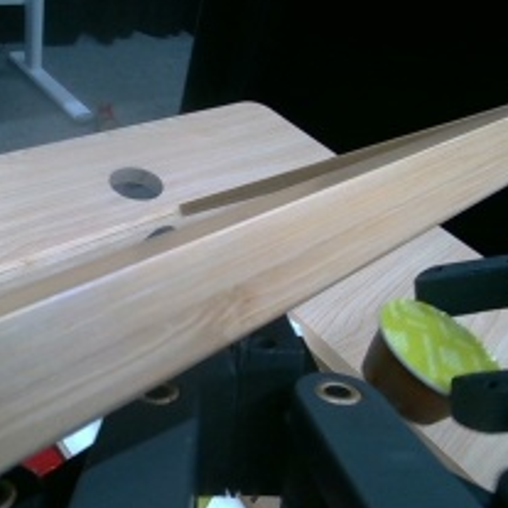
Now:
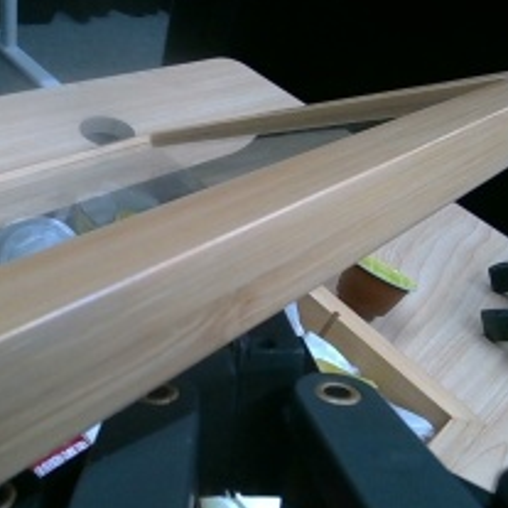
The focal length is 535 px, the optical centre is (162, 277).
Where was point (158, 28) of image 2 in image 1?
[181, 48]
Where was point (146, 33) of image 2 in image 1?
[169, 54]
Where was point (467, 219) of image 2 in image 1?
hidden
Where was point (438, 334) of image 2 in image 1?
hidden
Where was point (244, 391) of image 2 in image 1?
on the gripper
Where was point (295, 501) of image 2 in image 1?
on the gripper
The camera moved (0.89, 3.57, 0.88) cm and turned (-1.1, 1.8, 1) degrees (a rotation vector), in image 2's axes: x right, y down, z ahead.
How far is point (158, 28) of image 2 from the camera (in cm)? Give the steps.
Match in image 1: (181, 48)
Lens distortion: small
Without the rotation = (181, 48) rotated by (1.1, -1.8, -1) degrees = (160, 36)
Shift in y = 36 - 28 = 8 px, too small to triangulate
Estimated depth: about 241.2 cm
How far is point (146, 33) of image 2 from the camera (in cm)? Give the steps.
Match in image 1: (169, 54)
Lens distortion: small
Without the rotation = (169, 54) rotated by (1.1, -1.8, -1) degrees = (148, 42)
Shift in y = 42 - 33 = 9 px, too small to triangulate
Estimated depth: about 234.3 cm
